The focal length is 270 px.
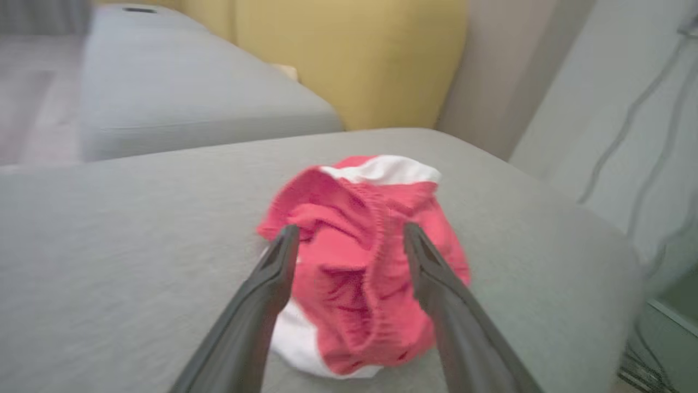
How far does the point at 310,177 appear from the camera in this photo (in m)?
0.20

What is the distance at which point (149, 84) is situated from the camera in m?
0.56

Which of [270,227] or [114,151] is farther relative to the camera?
[114,151]

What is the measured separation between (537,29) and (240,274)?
84.9 cm

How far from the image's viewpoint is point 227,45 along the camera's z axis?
3.548 feet

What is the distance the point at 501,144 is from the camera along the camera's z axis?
0.80 meters

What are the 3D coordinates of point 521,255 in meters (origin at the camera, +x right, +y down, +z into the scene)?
(0.197, 0.054, 0.301)

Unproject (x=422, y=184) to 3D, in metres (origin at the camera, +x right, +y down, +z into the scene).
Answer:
(0.065, -0.021, 0.234)

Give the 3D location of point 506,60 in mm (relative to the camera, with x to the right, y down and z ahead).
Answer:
(425, -400, 704)

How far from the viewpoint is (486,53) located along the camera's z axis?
73.7 cm

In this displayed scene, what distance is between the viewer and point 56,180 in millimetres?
255

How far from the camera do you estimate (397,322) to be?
0.458 feet

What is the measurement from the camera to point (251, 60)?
93.8 centimetres

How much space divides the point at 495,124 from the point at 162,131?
2.727 feet

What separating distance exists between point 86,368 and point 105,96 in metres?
0.59

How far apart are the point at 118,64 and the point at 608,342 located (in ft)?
3.43

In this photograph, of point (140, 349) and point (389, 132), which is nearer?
point (140, 349)

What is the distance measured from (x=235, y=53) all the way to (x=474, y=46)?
0.81 m

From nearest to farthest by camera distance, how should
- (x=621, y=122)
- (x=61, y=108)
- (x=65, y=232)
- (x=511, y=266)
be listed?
1. (x=65, y=232)
2. (x=511, y=266)
3. (x=621, y=122)
4. (x=61, y=108)

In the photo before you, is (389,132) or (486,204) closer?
(486,204)

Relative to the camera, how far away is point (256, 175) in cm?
31.2

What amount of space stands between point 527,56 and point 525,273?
0.65m

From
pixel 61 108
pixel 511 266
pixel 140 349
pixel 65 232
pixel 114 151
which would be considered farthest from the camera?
pixel 61 108
